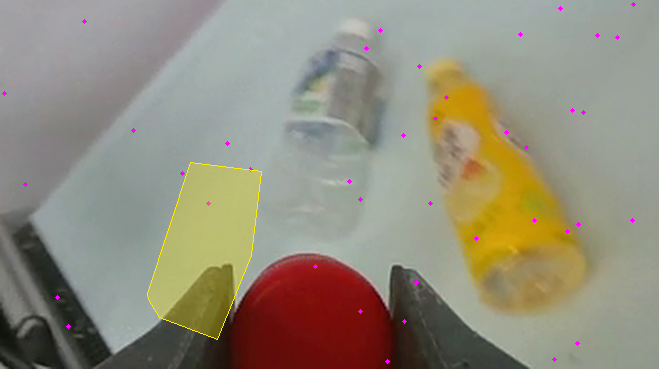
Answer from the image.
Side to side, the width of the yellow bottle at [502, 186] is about 6 centimetres.
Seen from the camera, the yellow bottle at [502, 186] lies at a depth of 47 centimetres.
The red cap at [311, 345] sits 13 centimetres from the camera.
